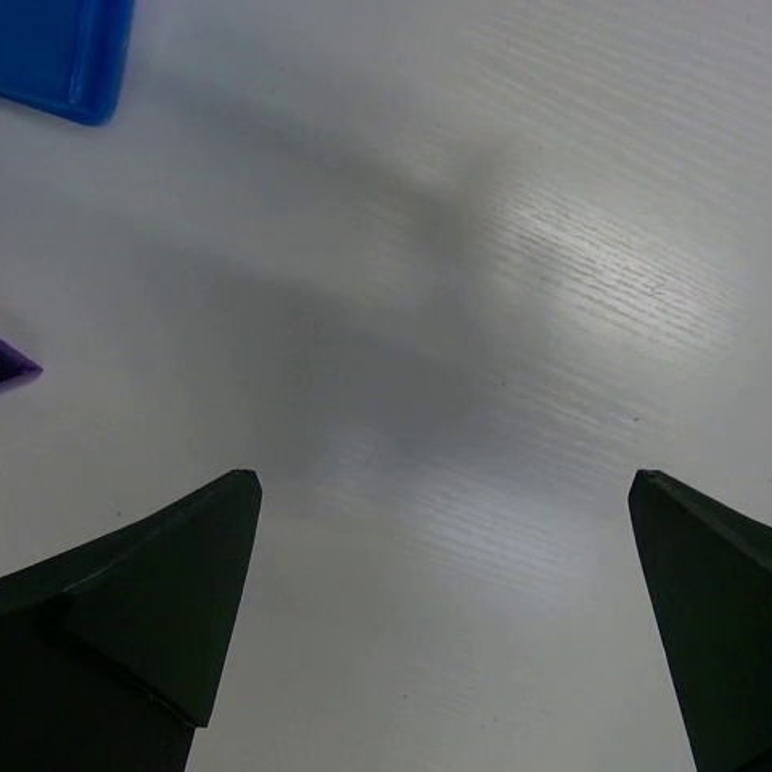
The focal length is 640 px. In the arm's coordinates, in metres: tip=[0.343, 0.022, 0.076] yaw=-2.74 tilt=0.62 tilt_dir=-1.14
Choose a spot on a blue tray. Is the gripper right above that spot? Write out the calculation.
Blue tray: pixel (47, 55)
Going straight down, the gripper lands at: (448, 394)
Gap right in the picture ≈ -0.114 m
Gap up in the picture ≈ 0.109 m
Picture right, in the arm's axes = (cos(yaw), sin(yaw)) = (cos(-2.74), sin(-2.74)) = (-0.920, -0.391)
Picture up, in the arm's axes = (-sin(yaw), cos(yaw)) = (0.391, -0.920)
Move = gap right · picture right + gap up · picture up = -0.114 · (-0.920, -0.391) + 0.109 · (0.391, -0.920) = (0.147, -0.056) m
New position = tip + move = (0.343, 0.022) + (0.147, -0.056) = (0.490, -0.034) m
Length of the move = √(0.147² + (-0.056)²) = 0.157 m
Lined up (within 0.02 m)? 0.157 ≥ 0.02, so no
